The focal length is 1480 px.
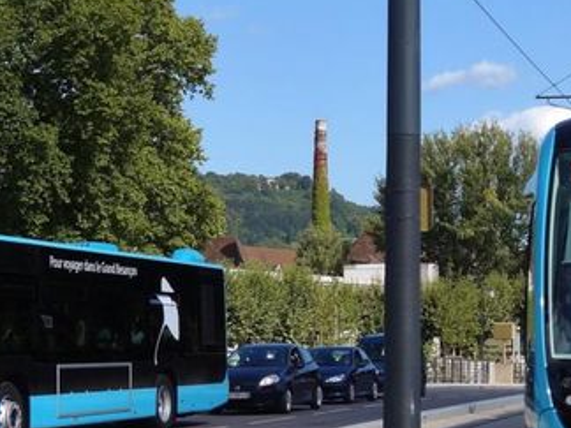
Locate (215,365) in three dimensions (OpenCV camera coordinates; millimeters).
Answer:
(-1319, 2871, 27921)

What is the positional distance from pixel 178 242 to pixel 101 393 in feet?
63.7

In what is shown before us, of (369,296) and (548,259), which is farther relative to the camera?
(369,296)

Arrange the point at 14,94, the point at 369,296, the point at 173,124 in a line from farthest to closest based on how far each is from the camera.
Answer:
the point at 369,296
the point at 173,124
the point at 14,94

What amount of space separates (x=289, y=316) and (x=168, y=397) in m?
39.6

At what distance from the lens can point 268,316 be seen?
63.4 meters

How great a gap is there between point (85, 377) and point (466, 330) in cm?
5595

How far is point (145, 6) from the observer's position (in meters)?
44.3

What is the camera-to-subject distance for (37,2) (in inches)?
1342

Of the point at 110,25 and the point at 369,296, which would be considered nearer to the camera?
the point at 110,25

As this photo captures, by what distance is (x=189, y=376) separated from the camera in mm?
26787

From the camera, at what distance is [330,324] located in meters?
68.3

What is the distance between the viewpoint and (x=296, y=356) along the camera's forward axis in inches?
1343

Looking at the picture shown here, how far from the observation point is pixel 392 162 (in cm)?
1174

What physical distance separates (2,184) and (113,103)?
323 centimetres

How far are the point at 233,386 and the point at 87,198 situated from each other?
6.43 metres

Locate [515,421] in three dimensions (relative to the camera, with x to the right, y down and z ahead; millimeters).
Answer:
(4092, 3698, 26200)

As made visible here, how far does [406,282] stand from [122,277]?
13111 mm

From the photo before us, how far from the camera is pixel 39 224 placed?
3490 cm

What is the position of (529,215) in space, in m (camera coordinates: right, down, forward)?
(2.07, 0.02, 12.61)

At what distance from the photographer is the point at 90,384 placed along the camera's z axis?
75.9 ft

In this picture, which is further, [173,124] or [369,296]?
[369,296]

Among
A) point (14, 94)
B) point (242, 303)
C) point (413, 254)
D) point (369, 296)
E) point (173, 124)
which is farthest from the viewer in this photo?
point (369, 296)
